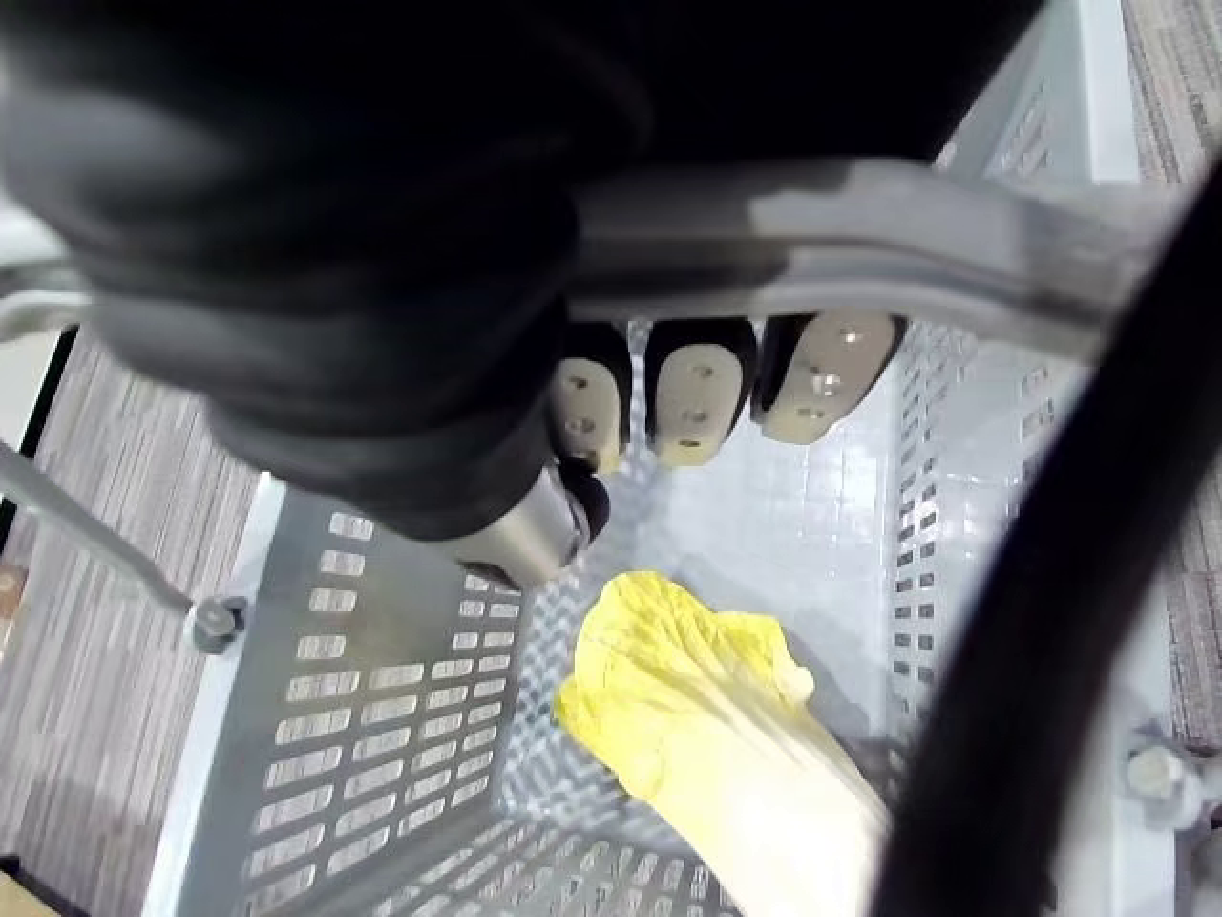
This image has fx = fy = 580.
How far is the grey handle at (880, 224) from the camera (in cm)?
6.4
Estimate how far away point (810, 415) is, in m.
0.103
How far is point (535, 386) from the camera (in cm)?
7.1
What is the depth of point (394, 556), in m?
0.259
